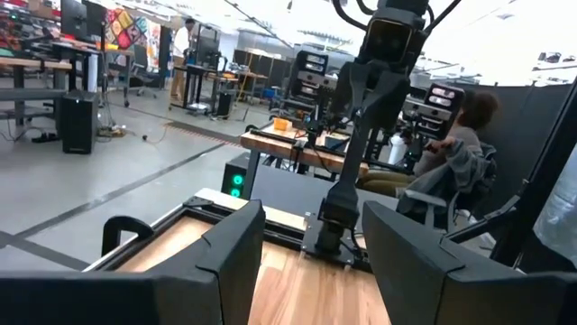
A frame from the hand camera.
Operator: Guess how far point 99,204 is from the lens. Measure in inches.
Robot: Depth: 92.7 inches.
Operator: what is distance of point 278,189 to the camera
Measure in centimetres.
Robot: 170.9 centimetres, roughly.
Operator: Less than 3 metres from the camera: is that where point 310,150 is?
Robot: yes
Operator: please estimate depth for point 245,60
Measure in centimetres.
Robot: It's about 559.5 centimetres away.
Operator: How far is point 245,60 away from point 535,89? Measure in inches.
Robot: 175.3 inches or so.
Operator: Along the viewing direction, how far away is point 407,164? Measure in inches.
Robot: The camera is 73.8 inches from point 407,164.
